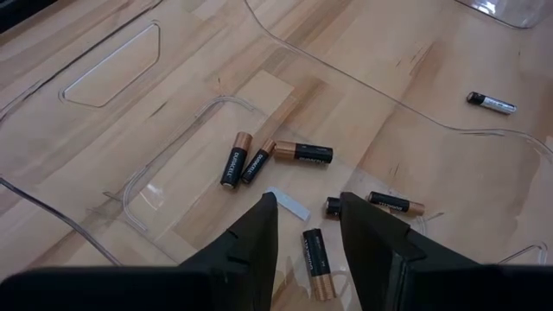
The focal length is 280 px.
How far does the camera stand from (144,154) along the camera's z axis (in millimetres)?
247

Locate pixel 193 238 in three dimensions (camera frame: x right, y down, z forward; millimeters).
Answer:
(-66, 63, 219)

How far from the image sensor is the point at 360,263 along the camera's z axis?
0.083 m

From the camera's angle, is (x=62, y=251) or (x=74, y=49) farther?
(x=74, y=49)

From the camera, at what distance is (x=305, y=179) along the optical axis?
244 millimetres

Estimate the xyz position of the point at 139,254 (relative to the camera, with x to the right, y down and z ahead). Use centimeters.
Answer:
(-10.6, 7.4, 21.2)

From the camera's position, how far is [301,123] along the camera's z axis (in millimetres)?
268

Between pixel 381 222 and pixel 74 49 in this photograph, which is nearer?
pixel 381 222

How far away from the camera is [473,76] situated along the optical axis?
30.5 cm

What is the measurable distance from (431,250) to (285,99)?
0.763 ft

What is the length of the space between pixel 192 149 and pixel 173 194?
1.71 inches

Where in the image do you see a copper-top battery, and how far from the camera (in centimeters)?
(315, 261), 20.6 centimeters

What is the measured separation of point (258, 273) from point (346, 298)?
0.167 metres

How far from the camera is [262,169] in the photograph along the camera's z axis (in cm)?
24.6

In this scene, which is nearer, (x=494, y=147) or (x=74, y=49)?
(x=494, y=147)

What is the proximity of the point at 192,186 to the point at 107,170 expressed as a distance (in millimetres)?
75

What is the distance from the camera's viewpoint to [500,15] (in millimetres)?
349

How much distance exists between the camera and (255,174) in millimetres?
235
